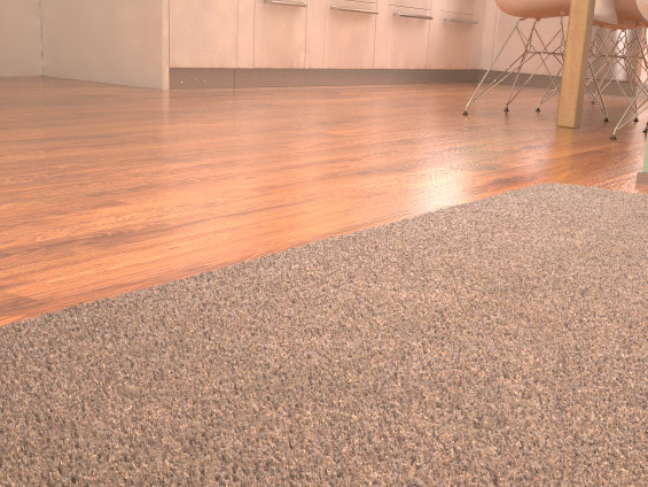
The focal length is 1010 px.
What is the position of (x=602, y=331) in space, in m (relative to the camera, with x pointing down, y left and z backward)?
(0.09, -0.30, -1.09)

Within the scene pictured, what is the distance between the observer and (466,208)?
6.00ft

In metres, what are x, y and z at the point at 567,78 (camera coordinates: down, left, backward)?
(-0.64, -0.96, -4.05)

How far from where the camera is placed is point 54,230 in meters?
1.56

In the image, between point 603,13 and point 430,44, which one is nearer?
point 603,13

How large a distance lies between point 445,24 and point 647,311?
605 cm

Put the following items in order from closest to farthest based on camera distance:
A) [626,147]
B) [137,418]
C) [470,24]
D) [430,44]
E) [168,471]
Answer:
[168,471], [137,418], [626,147], [430,44], [470,24]

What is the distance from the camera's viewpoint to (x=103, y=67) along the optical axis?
4853 millimetres

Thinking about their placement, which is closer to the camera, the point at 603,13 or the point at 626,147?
the point at 626,147

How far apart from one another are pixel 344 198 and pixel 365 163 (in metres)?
0.56

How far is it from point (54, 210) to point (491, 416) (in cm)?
108

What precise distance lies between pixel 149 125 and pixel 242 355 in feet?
7.49

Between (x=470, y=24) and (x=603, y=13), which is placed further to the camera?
(x=470, y=24)

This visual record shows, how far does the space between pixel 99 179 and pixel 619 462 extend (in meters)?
1.51

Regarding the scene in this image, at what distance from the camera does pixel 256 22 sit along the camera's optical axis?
205 inches

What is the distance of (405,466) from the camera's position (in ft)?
2.31

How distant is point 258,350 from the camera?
0.97 meters

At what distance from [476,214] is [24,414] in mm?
1145

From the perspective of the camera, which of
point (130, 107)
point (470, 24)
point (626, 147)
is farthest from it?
point (470, 24)

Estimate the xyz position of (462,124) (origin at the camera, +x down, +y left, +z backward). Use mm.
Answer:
(-444, -527, -3894)

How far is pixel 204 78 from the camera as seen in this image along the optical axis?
4.95m

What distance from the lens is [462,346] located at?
101 cm

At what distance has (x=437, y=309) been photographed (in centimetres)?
114
